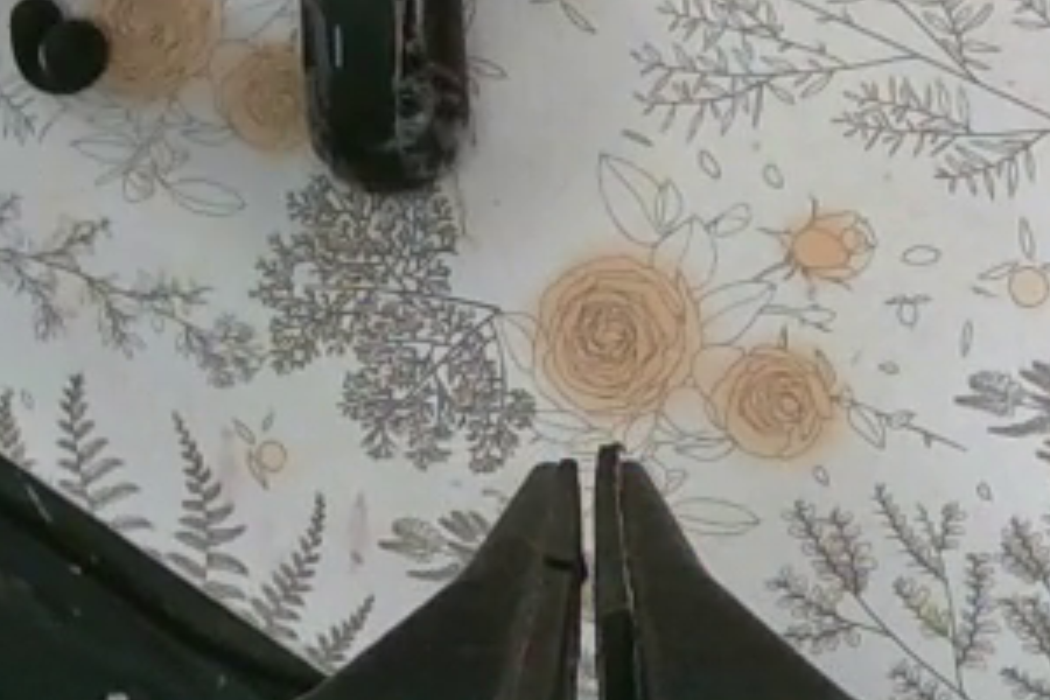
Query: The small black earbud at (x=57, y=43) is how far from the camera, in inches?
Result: 13.7
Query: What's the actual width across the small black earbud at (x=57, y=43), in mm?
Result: 25
